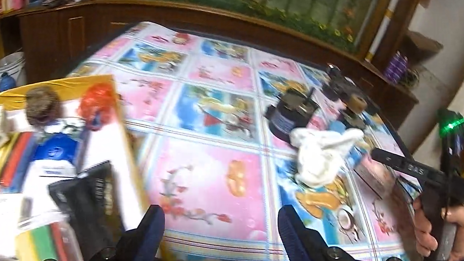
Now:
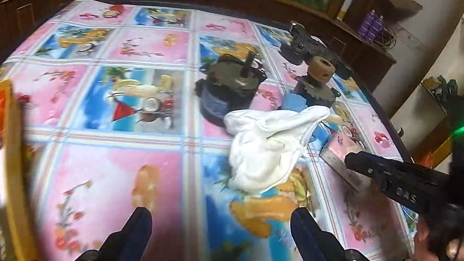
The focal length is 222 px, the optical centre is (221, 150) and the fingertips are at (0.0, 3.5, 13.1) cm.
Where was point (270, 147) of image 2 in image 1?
[324, 156]
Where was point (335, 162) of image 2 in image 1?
[365, 174]
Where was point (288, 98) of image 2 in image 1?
[333, 124]
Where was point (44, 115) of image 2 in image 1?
[140, 112]
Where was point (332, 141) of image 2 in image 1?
[363, 159]
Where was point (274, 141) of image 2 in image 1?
[325, 152]
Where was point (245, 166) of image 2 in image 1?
[309, 165]
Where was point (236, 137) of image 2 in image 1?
[302, 145]
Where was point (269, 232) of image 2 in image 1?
[321, 215]
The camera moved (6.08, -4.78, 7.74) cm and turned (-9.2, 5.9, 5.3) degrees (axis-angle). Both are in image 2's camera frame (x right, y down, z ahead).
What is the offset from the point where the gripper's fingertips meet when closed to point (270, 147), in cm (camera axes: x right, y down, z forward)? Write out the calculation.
Same point in image 1: (324, 156)
Lens distortion: small
With the camera's turn undone = (324, 156) rotated by (9.2, -5.9, -5.3) degrees = (297, 112)
Parallax in y = 112 - 147 = -35 px
Pixels from centre = 112 - 150 = -38 px
Depth = (focal length * move down - pixels from centre * move ahead) / parallax = (222 * (-4.78) - (-38) * 7.74) / (-35) = (-1061.16 - (-294.12)) / (-35) = -767.04 / (-35) = 21.9 cm
Right of the camera = (x - centre x) * depth / focal length = (270 - 221) * 21.9 / 222 = 4.8 cm
Down from the camera = (y - centre y) * depth / focal length = (147 - 150) * 21.9 / 222 = -0.3 cm
Offset = (right, down, depth) - fingertips = (4.8, -0.3, 21.9) - (0.0, 3.5, 13.1) = (4.8, -3.8, 8.8) cm
Between the fingers? no
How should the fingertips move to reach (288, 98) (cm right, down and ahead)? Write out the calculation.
Same point in image 1: (333, 124)
Lens distortion: too large to triangulate
Estimated depth ≈ 25.9 cm
Right of the camera ≈ 8.2 cm
Down from the camera ≈ -6.3 cm
Offset = (right, down, depth) - fingertips = (8.2, -6.3, 25.9) - (0.0, 3.5, 13.1) = (8.2, -9.8, 12.8) cm
Between the fingers? no
